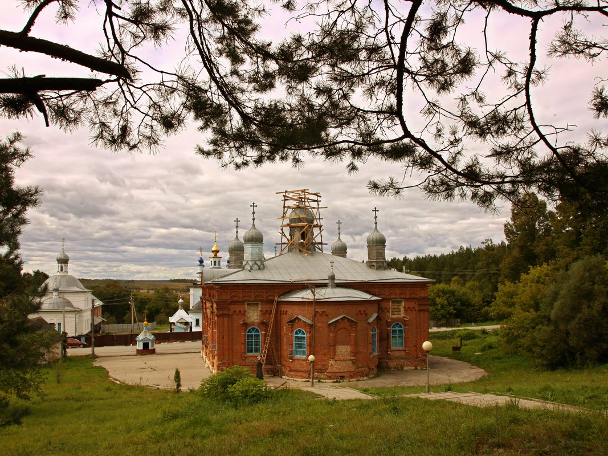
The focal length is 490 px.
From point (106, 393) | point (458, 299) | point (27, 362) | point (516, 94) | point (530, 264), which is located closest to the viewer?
point (516, 94)

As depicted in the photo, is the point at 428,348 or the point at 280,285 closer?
the point at 428,348

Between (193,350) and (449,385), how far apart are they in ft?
76.6

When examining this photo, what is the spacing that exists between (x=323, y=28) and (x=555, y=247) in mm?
31084

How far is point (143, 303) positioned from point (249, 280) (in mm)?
55226

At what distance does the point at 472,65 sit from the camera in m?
5.94

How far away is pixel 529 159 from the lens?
562 centimetres

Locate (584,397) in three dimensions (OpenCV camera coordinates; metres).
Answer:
(5.98, 3.60, 10.44)

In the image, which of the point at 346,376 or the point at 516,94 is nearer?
the point at 516,94

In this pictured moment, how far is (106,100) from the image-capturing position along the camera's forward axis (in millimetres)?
5841

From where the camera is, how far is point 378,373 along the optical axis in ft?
70.4

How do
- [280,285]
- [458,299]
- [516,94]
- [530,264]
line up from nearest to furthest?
1. [516,94]
2. [280,285]
3. [530,264]
4. [458,299]

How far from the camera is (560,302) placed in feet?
67.2

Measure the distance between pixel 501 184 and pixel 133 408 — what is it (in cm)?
1279

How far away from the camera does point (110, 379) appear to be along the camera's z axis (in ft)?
74.3

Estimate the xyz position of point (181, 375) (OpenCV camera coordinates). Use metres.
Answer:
(-5.75, 6.92, 23.05)

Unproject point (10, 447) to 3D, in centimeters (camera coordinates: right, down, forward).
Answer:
(-648, 485, 1083)

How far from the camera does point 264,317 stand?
21.8 m

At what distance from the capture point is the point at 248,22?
6309mm

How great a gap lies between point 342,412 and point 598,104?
822 cm

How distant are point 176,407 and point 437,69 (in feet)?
35.6

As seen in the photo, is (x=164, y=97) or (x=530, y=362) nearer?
(x=164, y=97)

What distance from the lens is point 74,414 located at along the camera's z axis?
14.4 metres
